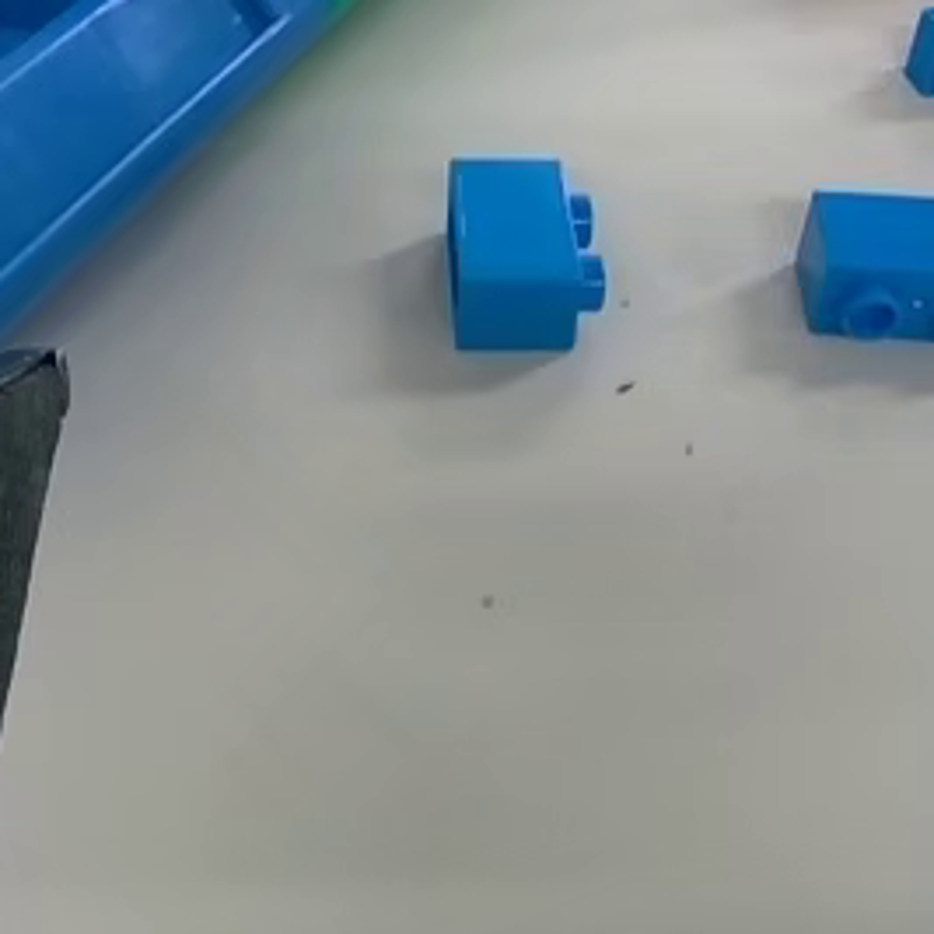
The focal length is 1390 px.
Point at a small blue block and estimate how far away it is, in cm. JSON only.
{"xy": [522, 271], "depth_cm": 20.8}
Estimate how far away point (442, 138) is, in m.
0.26
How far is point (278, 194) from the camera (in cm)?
24.5
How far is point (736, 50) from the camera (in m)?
0.28
